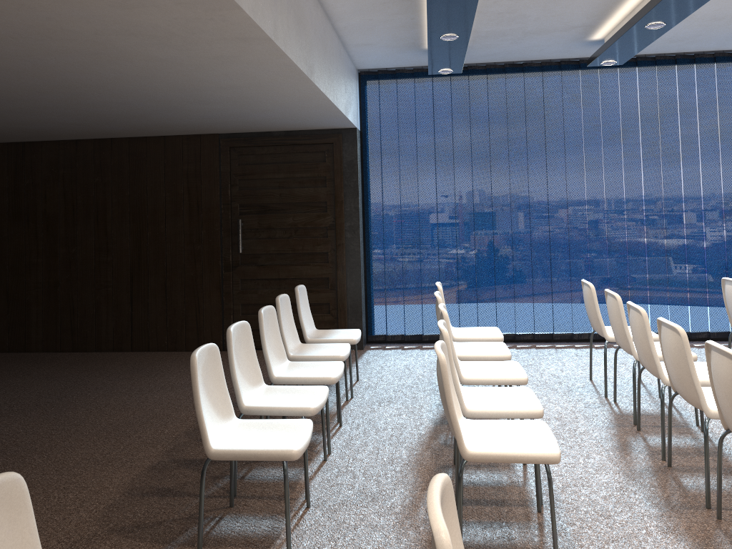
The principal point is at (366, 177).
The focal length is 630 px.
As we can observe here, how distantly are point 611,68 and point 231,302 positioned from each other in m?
5.00

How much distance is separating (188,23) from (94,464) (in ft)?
9.40

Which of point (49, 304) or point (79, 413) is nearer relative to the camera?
point (79, 413)

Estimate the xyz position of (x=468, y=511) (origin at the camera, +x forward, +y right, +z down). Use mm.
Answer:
(3206, 525, 1708)

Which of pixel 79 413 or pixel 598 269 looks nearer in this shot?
pixel 79 413

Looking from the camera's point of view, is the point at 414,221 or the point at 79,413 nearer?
the point at 79,413

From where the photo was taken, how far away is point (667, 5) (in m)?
4.40

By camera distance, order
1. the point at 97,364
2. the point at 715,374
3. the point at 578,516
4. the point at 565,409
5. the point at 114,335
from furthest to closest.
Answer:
1. the point at 114,335
2. the point at 97,364
3. the point at 565,409
4. the point at 578,516
5. the point at 715,374

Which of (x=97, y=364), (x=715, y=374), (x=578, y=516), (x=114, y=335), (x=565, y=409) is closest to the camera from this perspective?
(x=715, y=374)

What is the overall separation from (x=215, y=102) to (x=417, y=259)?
3.11 metres

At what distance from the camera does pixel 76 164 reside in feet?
24.0

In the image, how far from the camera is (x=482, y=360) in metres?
4.55

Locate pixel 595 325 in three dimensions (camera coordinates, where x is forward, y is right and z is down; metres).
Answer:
(5.17, 1.90, 1.22)

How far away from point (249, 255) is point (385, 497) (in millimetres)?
4080

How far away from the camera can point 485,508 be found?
3230 millimetres

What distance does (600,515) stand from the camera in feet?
10.2

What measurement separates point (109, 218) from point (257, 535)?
5.02 metres

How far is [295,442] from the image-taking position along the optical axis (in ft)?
9.76

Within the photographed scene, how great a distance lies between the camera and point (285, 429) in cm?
317

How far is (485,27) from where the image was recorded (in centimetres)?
564

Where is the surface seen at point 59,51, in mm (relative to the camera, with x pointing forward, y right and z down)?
(3378, -1652, -683)

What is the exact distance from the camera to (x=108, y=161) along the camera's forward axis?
727cm

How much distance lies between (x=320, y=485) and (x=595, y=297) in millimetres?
2727
